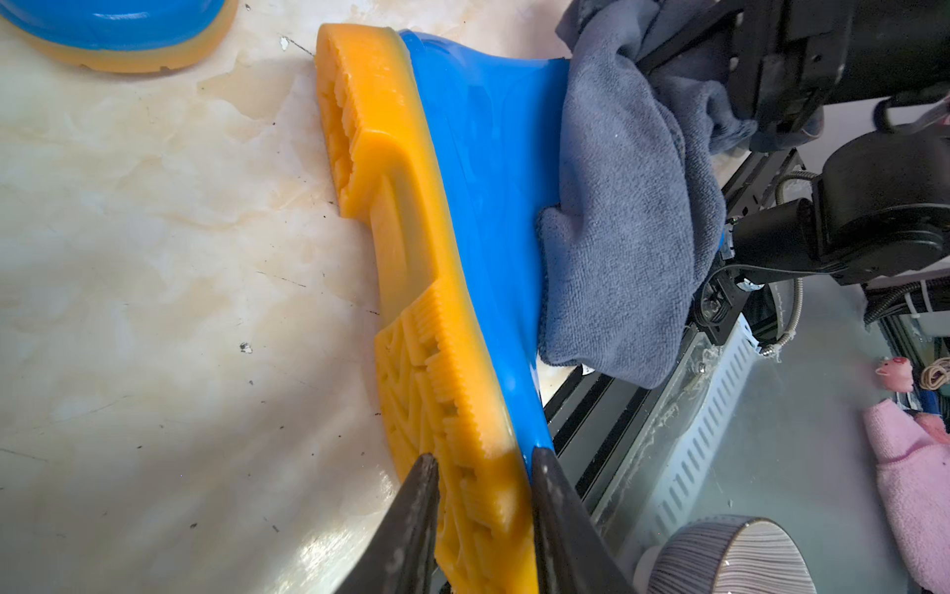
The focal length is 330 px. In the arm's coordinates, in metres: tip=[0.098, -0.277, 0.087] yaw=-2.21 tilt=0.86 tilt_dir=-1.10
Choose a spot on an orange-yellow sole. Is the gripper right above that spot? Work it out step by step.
Orange-yellow sole: pixel (440, 390)
Spot straight below the gripper: (478, 473)
Offset right in the image ≈ -0.010 m
Offset up in the image ≈ 0.021 m
Image right, in the arm's axes = (cos(yaw), sin(yaw)) = (cos(-2.21), sin(-2.21)) = (-0.597, -0.803)
Image up, in the arm's axes = (-sin(yaw), cos(yaw)) = (0.803, -0.597)
Move = offset right × image right + offset up × image up = -0.010 × (-0.597, -0.803) + 0.021 × (0.803, -0.597) = (0.023, -0.005) m
Target = tip + move = (0.098, -0.277) + (0.023, -0.005) = (0.121, -0.282) m
Distance to move = √(0.023² + (-0.005)²) = 0.024 m
Lined up (within 0.02 m)? 0.024 ≥ 0.02, so no
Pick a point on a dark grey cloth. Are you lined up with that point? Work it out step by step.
Dark grey cloth: pixel (631, 231)
Spot straight below the gripper: (478, 473)
Offset right in the image ≈ 0.091 m
Offset up in the image ≈ 0.092 m
Image right, in the arm's axes = (cos(yaw), sin(yaw)) = (cos(-2.21), sin(-2.21)) = (-0.597, -0.803)
Image up, in the arm's axes = (-sin(yaw), cos(yaw)) = (0.803, -0.597)
Move = offset right × image right + offset up × image up = 0.091 × (-0.597, -0.803) + 0.092 × (0.803, -0.597) = (0.020, -0.128) m
Target = tip + move = (0.098, -0.277) + (0.020, -0.128) = (0.118, -0.405) m
Distance to move = √(0.020² + (-0.128)²) = 0.130 m
Lined up (within 0.02 m)? 0.130 ≥ 0.02, so no
